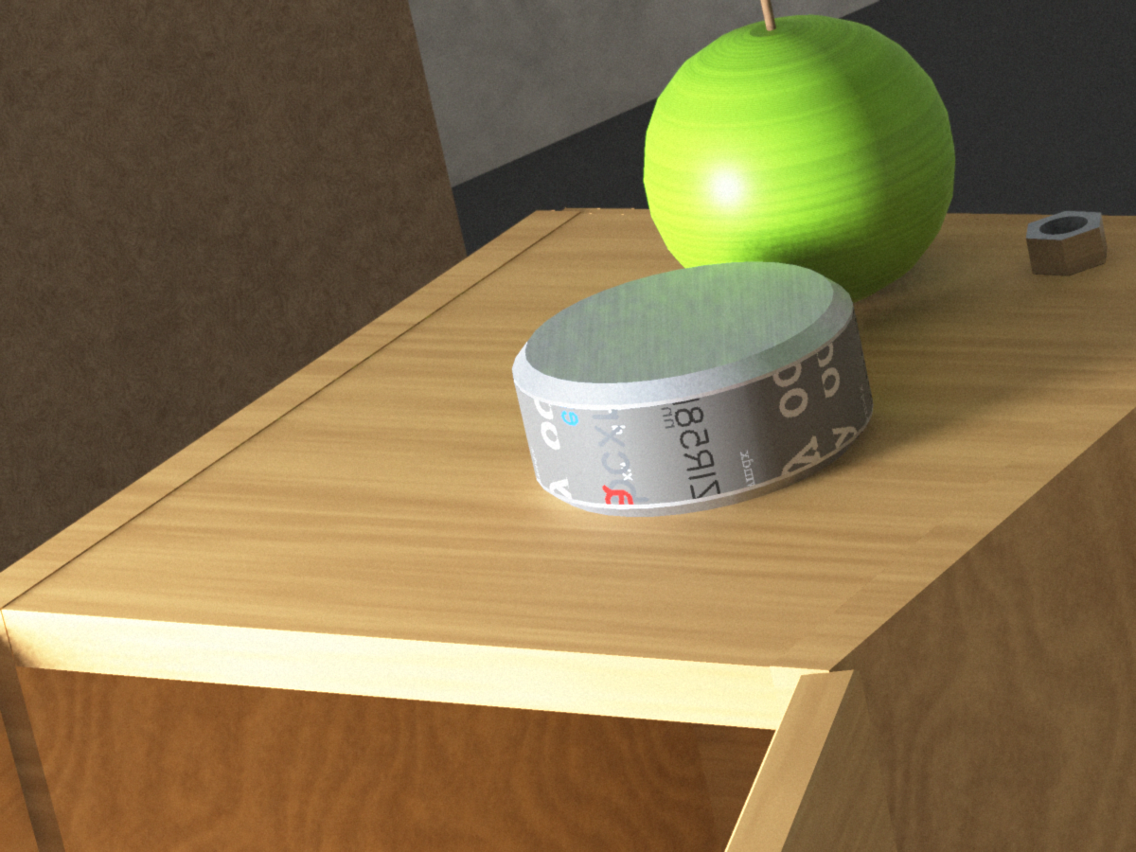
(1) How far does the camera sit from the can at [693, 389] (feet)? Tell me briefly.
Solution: Close to 4.0 feet.
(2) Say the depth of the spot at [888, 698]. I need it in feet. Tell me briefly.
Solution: Maybe 3.8 feet.
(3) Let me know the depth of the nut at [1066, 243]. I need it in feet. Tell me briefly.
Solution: Roughly 4.4 feet from the viewpoint.
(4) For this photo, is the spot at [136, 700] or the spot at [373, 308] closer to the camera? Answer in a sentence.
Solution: The nearer one is the spot at [136, 700].
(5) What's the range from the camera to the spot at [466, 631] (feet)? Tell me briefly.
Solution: 4.0 feet from the camera.
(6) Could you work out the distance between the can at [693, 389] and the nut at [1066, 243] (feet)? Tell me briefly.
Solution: Approximately 0.5 feet.
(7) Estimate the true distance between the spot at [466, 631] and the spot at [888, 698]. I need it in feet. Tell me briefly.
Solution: Around 0.3 feet, point to point.
